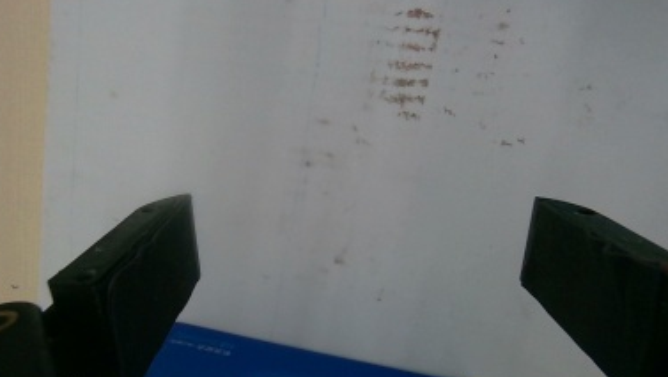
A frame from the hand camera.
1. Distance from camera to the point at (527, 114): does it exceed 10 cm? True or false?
true
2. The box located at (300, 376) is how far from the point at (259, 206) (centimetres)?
12.6
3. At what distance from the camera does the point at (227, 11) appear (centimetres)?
26.4
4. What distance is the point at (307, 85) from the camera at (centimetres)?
26.8
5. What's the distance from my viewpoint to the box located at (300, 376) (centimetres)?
27.4
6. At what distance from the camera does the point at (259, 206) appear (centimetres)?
28.6
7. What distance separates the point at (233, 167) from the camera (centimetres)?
28.2
